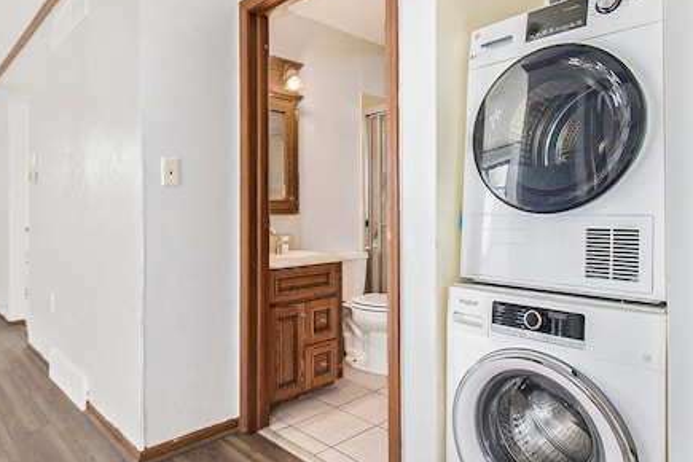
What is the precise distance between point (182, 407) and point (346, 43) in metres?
2.82

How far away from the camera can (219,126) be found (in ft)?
7.33

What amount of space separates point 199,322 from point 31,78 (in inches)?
106

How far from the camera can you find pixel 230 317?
2320mm

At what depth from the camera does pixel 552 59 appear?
51.1 inches

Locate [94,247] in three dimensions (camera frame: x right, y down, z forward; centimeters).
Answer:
(-130, 8, 244)

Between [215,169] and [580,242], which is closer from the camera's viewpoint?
[580,242]

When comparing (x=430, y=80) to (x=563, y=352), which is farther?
(x=430, y=80)

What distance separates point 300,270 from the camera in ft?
8.65

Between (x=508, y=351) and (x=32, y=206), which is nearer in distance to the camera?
(x=508, y=351)

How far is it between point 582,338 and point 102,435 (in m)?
2.15

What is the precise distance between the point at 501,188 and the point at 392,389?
747 millimetres

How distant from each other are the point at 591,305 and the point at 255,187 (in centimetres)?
157

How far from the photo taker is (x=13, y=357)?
3.48 meters

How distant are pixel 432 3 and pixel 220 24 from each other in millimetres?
1185

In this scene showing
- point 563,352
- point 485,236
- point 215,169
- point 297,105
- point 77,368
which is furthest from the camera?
point 297,105

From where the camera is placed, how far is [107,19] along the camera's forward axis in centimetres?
222

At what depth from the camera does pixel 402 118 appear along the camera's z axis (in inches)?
62.0

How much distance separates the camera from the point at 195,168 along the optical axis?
7.08 ft

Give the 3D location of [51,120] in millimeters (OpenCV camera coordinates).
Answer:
(-1923, -725, 3070)

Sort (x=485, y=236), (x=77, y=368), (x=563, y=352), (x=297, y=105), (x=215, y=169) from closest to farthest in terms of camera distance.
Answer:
(x=563, y=352)
(x=485, y=236)
(x=215, y=169)
(x=77, y=368)
(x=297, y=105)

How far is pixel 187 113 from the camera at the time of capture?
212 cm

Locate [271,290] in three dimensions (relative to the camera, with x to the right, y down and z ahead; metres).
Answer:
(-0.39, 0.31, 2.48)
